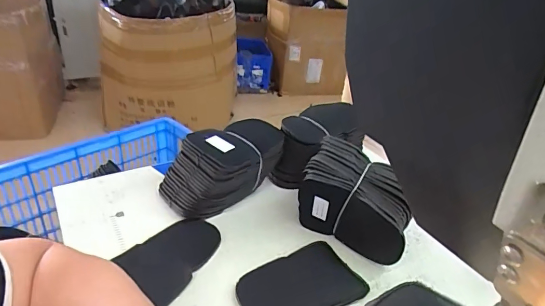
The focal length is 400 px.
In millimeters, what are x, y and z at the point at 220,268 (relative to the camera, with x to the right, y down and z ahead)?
(-63, 140, 478)

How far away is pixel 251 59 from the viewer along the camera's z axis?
263.4 centimetres

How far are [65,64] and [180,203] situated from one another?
232.4 centimetres

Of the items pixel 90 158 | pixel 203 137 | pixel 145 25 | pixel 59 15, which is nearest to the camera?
pixel 203 137

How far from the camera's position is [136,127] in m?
1.083

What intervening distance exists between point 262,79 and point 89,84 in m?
1.151

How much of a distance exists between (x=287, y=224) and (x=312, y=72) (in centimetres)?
240.6

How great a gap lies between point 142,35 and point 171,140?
35.93 inches

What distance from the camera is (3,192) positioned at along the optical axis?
0.893 meters

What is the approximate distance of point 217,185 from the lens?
512 mm

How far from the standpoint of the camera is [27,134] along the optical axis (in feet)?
6.537

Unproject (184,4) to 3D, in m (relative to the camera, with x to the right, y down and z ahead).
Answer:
(-0.471, -0.789, 2.104)

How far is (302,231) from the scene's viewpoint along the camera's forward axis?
54.6cm

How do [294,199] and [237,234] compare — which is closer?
[237,234]

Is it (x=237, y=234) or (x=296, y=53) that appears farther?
(x=296, y=53)

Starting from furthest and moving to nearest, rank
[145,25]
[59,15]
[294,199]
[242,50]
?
[242,50], [59,15], [145,25], [294,199]

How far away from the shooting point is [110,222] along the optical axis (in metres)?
0.534

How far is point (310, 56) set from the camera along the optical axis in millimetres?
2753

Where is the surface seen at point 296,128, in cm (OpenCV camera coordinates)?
(3.7, -3.9, 61.8)

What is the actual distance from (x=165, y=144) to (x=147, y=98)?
0.989 metres

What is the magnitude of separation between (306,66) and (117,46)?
1.372 metres

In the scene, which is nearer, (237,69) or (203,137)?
(203,137)

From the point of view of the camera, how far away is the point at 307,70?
2844mm
